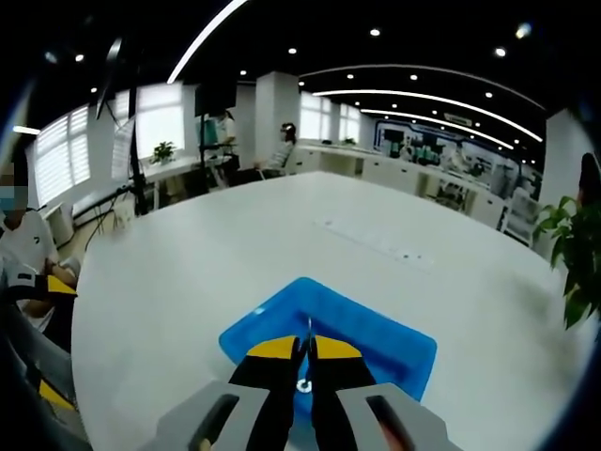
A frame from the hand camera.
### Say whether the spot at pixel x=276, y=202 is located less than 30 centimetres from the camera that shot this. True or false?
False.

### Estimate the distance from the camera to the spot at pixel x=224, y=177. Answer in cm. Roughly is fine. Don't use digits.
Two hundred twenty-four centimetres.

### Could you work out the distance between the spot at pixel x=257, y=294 and the spot at pixel x=224, y=177 in cm? Roughly is fine. Don't use digits.
Two hundred thirty-four centimetres.

### Can you tell how much farther the camera is from the spot at pixel x=448, y=158 than from the spot at pixel x=255, y=333 in cm? Roughly is fine. Don't use digits.
Three hundred forty-seven centimetres.

### distance camera the spot at pixel x=163, y=136
Answer in cm. Roughly is fine. Don't use digits.
Two hundred ninety-eight centimetres.

